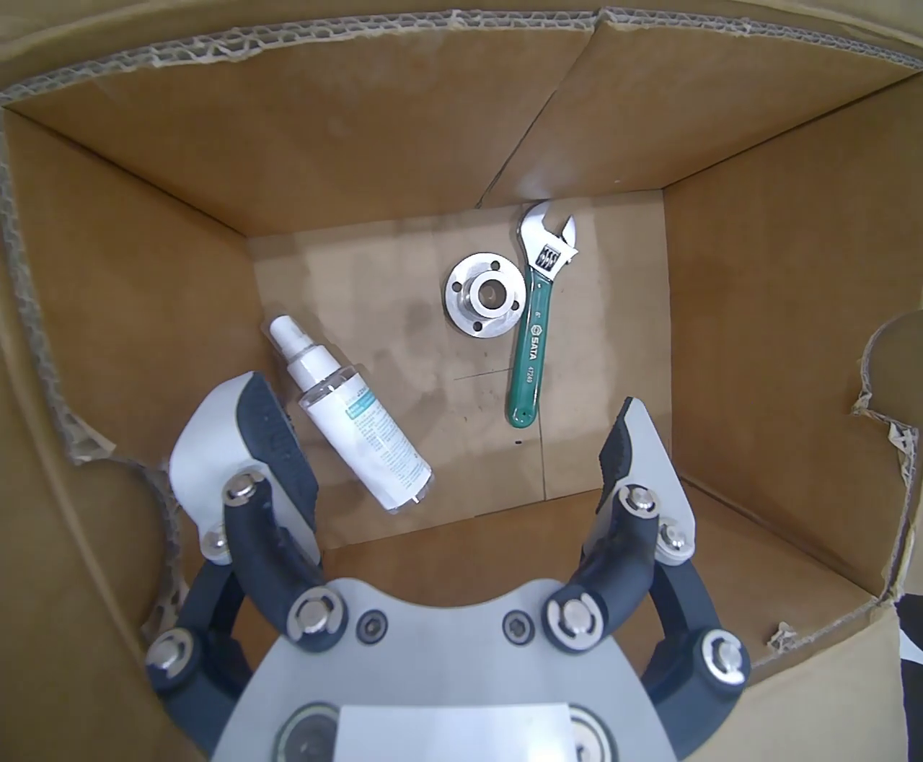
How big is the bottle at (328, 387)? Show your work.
True span ≈ 13.5 cm
Opposite edges: (273, 319), (419, 501)
Span in the image = √((419 − 273)² + (501 − 319)²) = 233 px
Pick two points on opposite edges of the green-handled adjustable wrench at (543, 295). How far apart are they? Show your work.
True span ≈ 12.9 cm
Opposite edges: (536, 417), (548, 230)
Span in the image = √((548 − 536)² + (417 − 230)²) = 187 px
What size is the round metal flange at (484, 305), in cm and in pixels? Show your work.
True span ≈ 5.5 cm
Opposite edges: (484, 252), (484, 338)
Span in the image = 338 − 252 = 86 px
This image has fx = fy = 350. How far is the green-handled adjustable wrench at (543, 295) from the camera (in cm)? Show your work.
Depth = focal length × true span / span in the image = 350 × 12.9 / 187 = 24.1 cm
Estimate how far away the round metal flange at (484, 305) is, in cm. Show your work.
Depth = focal length × true span / span in the image = 350 × 5.5 / 86 = 22.4 cm
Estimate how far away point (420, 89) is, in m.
0.103
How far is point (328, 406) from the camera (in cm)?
18.3
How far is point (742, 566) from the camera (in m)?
0.182
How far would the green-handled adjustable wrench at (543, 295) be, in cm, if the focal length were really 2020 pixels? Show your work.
Depth = focal length × true span / span in the image = 2020 × 12.9 / 187 = 139.3 cm
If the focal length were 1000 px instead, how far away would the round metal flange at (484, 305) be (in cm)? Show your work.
Depth = focal length × true span / span in the image = 1000 × 5.5 / 86 = 64.0 cm
